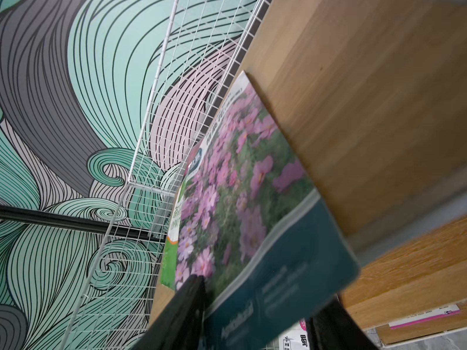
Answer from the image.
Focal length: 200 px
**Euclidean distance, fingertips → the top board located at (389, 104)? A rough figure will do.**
That's about 9 cm.

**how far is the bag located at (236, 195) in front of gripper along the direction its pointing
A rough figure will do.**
3 cm in the pointing direction.

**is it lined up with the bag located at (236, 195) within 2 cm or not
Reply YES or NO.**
NO

